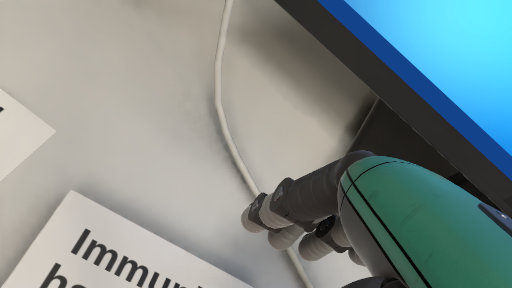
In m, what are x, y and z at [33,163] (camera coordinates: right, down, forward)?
(-0.118, 0.010, 0.240)

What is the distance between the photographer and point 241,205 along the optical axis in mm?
292

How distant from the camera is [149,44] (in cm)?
32.1

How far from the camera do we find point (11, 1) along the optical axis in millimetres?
283

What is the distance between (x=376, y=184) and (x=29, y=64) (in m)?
0.230

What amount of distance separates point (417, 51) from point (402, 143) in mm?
130

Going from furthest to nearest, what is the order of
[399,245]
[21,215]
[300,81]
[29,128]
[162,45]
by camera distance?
[300,81], [162,45], [29,128], [21,215], [399,245]

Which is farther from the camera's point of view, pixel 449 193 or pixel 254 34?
pixel 254 34

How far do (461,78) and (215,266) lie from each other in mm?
183

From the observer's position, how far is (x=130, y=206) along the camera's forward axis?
0.834 ft

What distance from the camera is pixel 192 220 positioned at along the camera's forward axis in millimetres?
269

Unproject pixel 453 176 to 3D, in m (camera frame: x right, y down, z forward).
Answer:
(0.161, 0.027, 0.368)

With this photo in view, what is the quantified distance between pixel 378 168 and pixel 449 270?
43 millimetres

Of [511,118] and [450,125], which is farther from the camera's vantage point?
[450,125]

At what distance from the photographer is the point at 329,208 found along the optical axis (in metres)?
0.155

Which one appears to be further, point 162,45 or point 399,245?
point 162,45

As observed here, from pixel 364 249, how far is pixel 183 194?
178mm

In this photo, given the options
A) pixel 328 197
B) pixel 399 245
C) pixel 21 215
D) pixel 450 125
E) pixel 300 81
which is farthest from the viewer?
pixel 300 81

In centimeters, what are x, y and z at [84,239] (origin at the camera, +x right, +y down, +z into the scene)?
(-8.3, 4.6, 21.9)

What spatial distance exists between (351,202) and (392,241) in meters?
0.022

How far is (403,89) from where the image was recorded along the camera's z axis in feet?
0.969

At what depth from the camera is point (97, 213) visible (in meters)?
0.229

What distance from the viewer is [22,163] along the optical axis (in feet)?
0.777
